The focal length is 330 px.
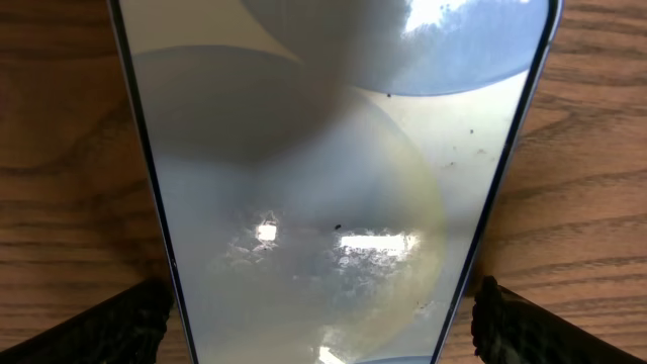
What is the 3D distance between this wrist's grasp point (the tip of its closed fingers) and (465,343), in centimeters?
5.4

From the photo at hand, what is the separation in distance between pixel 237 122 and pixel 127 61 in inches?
0.89

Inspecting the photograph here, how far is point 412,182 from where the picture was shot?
71 mm

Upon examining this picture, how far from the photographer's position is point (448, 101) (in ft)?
0.208

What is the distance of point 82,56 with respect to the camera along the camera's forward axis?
0.063m

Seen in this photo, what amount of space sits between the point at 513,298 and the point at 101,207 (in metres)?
0.104

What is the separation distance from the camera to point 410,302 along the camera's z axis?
0.287 ft

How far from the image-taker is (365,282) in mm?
84

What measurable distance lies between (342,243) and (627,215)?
0.074 meters

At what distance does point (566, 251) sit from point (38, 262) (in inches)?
5.69

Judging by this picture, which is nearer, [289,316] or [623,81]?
[623,81]

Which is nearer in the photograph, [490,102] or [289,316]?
[490,102]

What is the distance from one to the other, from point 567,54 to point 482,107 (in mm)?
20

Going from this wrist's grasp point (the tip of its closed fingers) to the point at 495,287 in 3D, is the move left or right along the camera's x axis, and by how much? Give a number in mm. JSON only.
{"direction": "right", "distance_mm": 48}

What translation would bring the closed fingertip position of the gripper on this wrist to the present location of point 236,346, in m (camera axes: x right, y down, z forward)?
(-0.025, 0.014, 0.000)

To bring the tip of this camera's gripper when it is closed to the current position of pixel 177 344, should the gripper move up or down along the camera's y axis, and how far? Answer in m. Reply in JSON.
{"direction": "down", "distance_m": 0.019}

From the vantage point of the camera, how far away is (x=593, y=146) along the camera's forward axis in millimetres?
74

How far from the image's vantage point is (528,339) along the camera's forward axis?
0.242 ft

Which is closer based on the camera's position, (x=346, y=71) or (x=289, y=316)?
(x=346, y=71)

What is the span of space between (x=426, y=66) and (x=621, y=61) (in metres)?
0.040

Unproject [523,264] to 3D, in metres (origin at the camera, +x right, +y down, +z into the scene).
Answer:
(0.056, 0.023, 0.092)

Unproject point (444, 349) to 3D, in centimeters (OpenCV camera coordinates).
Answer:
(4.1, 5.7, 11.1)

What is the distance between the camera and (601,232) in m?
0.086

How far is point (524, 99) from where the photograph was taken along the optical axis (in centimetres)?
6.4

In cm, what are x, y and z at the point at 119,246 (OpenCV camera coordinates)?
(-5.4, 1.7, 8.6)
